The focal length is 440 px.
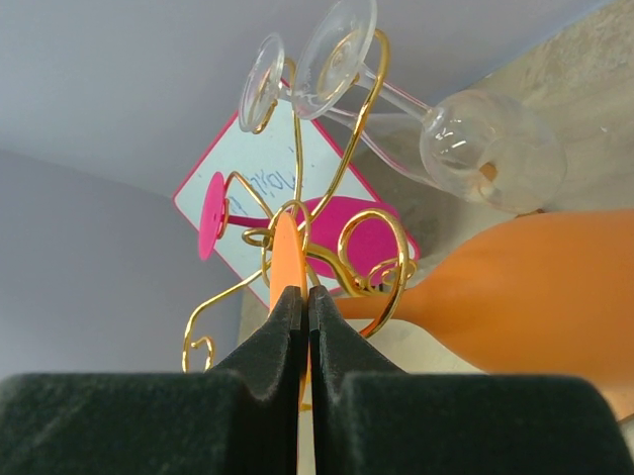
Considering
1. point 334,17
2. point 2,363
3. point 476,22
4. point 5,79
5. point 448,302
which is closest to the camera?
point 448,302

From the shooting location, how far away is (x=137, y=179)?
98.5 cm

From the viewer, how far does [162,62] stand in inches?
24.01

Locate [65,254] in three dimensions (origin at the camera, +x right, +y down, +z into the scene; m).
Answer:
(-0.529, 0.035, 0.908)

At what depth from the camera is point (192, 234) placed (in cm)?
107.8

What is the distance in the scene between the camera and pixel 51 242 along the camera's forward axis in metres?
0.898

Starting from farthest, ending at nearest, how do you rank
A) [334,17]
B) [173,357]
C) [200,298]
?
[200,298] > [173,357] > [334,17]

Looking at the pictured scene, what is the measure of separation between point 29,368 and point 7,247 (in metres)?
0.242

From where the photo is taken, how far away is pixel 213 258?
1093 millimetres

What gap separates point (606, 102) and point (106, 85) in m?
0.656

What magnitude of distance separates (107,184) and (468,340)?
99.5 centimetres

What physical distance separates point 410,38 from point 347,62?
14.83 inches

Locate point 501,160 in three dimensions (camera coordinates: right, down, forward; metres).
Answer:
(0.120, -0.050, 0.288)

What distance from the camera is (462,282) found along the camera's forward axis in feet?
0.561

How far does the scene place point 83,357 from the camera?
2.882 feet

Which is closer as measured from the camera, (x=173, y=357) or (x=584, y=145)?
(x=584, y=145)

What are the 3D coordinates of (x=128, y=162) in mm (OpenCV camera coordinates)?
(-390, -156, 905)

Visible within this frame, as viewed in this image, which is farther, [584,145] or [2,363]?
[2,363]

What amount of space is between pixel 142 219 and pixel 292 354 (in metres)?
1.014

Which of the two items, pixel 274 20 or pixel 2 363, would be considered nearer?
pixel 274 20

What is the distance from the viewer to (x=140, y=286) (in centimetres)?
97.6

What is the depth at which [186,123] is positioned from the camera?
0.753 m

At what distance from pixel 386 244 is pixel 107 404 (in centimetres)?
42.8
